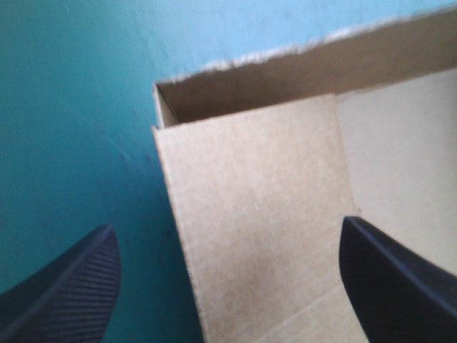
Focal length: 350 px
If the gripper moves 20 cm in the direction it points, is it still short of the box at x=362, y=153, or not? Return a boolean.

false

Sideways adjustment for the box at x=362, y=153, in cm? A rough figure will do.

right 9

